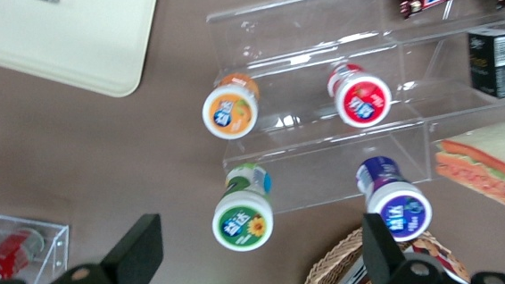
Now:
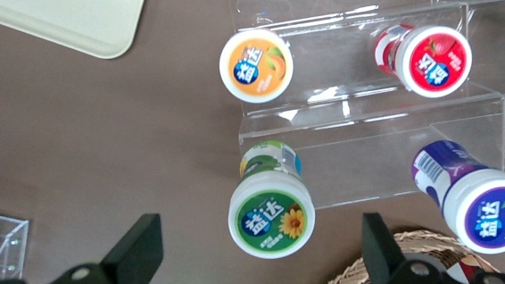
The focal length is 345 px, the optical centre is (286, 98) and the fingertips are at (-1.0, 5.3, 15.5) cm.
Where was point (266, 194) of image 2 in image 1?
[237, 208]
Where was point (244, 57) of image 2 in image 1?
[220, 108]
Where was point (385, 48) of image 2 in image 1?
[334, 85]
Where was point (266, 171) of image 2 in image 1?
[238, 190]
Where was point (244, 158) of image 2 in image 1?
[227, 177]
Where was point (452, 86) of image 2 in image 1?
[378, 118]
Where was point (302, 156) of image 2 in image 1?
[271, 173]
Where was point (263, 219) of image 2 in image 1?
[236, 225]
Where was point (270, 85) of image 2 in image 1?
[241, 125]
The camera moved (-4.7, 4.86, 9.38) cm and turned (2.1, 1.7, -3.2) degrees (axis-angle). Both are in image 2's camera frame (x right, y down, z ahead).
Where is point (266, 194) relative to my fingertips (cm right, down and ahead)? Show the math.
In image 1: (237, 208)
Lens distortion: small
With the camera's turn undone = (237, 208) rotated by (-2.1, -1.7, 3.2) degrees = (219, 219)
Parallax in x = 219 - 266 = -47 px
Pixels from centre = 219 - 286 = -67 px
Depth = (focal length * move right - pixels from centre * move ahead) / parallax = (345 * (-4.7) - (-67) * 9.38) / (-47) = (-1621.5 - (-628.46)) / (-47) = -993.04 / (-47) = 21.1 cm
Right of the camera = (x - centre x) * depth / focal length = (266 - 286) * 21.1 / 345 = -1.2 cm
Down from the camera = (y - centre y) * depth / focal length = (194 - 98) * 21.1 / 345 = 5.9 cm
From the fingertips = (right, down, depth) - fingertips = (-1.2, 5.9, 21.1) - (-1.0, 5.3, 15.5) = (-0.2, 0.6, 5.6) cm
If I closed now, would that point be between the fingertips? no
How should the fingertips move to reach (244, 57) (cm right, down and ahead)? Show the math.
In image 1: (220, 108)
Lens distortion: small
With the camera's turn undone = (220, 108) rotated by (-2.1, -1.7, 3.2) degrees = (208, 117)
Parallax in y = 117 - 57 = 60 px
Pixels from centre = 117 - 98 = 19 px
Depth = (focal length * move down - pixels from centre * move ahead) / parallax = (345 * 4.86 - 19 * 9.38) / 60 = (1676.7 - 178.22) / 60 = 1498.48 / 60 = 25.0 cm
Right of the camera = (x - centre x) * depth / focal length = (244 - 286) * 25.0 / 345 = -3.0 cm
Down from the camera = (y - centre y) * depth / focal length = (57 - 98) * 25.0 / 345 = -3.0 cm
From the fingertips = (right, down, depth) - fingertips = (-3.0, -3.0, 25.0) - (-1.0, 5.3, 15.5) = (-2.0, -8.3, 9.5) cm
If I closed now, would that point be between the fingertips? no
